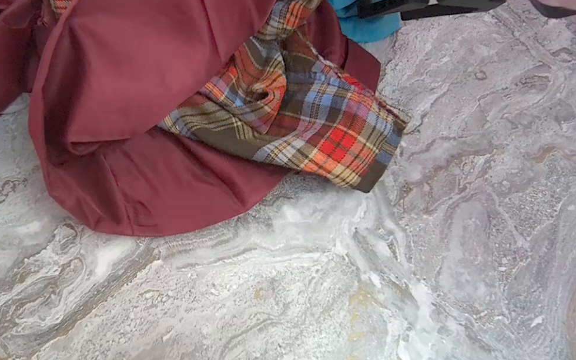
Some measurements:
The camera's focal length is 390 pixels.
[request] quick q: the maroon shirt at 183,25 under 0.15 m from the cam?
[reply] Nope
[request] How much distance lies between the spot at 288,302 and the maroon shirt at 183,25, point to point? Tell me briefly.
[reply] Roughly 0.186 m.
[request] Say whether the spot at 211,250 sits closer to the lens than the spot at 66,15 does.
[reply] Nope
